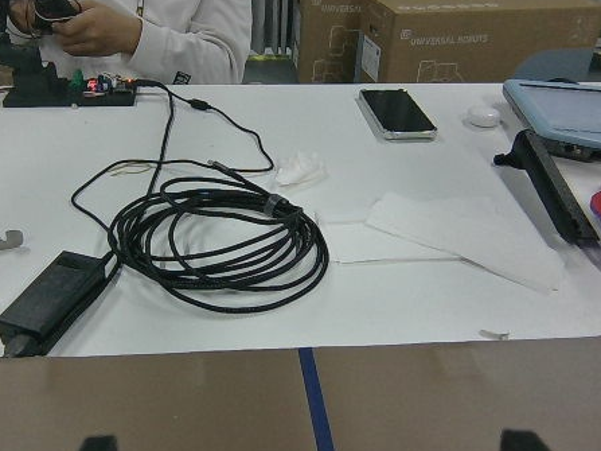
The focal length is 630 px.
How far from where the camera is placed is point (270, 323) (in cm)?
57.3

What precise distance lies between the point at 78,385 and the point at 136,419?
0.05m

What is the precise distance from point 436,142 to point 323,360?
53.7 cm

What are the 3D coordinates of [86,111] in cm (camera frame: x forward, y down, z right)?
(92.7, -17.3, -32.3)

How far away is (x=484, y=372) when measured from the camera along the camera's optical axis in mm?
437

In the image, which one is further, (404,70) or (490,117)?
(404,70)

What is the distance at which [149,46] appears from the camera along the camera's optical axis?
1.15 m

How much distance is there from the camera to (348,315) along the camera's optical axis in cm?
58.8

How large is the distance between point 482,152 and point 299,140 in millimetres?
251

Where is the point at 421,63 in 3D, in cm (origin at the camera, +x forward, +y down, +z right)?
(252.4, -64.3, 48.0)

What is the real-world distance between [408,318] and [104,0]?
3.108ft

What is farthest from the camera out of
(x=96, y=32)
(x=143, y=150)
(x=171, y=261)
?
(x=96, y=32)

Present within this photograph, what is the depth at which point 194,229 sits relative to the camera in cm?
68.1

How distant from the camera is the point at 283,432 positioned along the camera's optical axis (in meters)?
0.38

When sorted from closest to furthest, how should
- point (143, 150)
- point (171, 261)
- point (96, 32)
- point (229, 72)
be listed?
point (171, 261)
point (143, 150)
point (96, 32)
point (229, 72)

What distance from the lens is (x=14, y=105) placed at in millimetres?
928

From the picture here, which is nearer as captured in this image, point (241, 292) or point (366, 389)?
point (366, 389)

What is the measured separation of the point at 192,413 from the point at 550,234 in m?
0.49

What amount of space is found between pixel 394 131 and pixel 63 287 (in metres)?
0.53

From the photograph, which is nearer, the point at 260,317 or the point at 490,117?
the point at 260,317

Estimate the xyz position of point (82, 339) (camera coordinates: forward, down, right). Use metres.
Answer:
(0.538, 0.100, -0.191)

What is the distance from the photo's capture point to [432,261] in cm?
66.5

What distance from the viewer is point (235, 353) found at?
43.4cm
